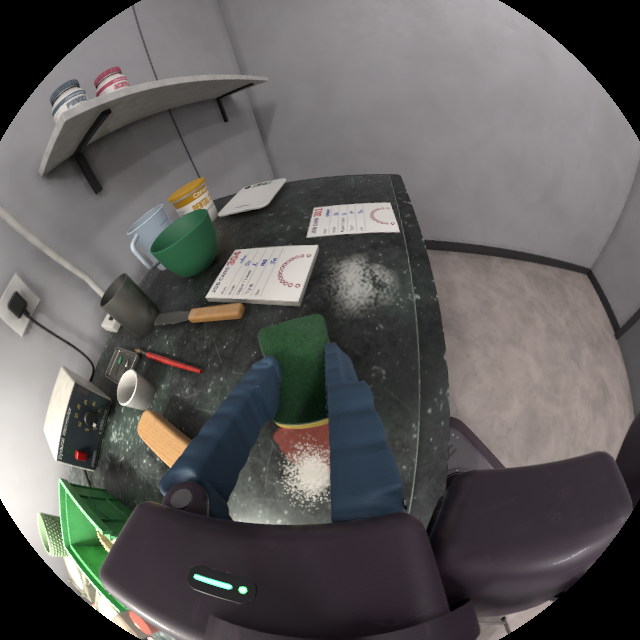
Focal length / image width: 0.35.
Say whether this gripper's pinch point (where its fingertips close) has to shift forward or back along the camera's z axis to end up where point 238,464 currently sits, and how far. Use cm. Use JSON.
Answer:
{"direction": "back", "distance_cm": 8.9}

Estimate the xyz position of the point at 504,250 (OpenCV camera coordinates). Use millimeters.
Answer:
(1322, -498, 1139)

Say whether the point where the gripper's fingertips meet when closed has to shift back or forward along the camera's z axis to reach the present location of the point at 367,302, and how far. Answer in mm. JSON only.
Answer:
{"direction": "forward", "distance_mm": 54}

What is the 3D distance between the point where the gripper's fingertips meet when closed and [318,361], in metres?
0.013

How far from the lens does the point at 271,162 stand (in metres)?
1.018

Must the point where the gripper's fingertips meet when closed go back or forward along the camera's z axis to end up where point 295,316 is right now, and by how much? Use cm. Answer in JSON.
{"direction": "forward", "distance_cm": 6.2}

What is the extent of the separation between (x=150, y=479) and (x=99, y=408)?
14.8 cm

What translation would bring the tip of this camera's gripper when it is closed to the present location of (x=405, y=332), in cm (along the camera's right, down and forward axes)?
(8.0, -2.4, 2.4)

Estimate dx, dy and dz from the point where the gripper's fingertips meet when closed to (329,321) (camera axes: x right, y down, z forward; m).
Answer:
(0.003, -0.035, 0.049)

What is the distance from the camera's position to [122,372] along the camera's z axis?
0.252 metres

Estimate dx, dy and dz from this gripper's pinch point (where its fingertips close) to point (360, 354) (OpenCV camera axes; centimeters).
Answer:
(3.2, -0.3, 2.1)

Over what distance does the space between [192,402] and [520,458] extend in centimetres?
121.9

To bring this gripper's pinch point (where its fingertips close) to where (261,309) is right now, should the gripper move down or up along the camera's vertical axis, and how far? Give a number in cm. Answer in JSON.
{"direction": "up", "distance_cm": 5.0}

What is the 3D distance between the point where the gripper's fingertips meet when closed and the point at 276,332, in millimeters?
55

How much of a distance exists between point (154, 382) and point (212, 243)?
9.17 inches

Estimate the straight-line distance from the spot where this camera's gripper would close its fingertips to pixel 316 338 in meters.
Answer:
0.023

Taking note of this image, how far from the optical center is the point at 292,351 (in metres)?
0.190

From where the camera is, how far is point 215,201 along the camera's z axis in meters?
0.569

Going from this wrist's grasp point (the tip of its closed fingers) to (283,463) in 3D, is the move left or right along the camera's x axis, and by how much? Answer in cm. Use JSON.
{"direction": "left", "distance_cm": 3.9}

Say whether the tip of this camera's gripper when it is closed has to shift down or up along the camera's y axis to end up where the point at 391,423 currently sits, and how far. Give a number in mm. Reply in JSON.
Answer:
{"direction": "down", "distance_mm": 52}
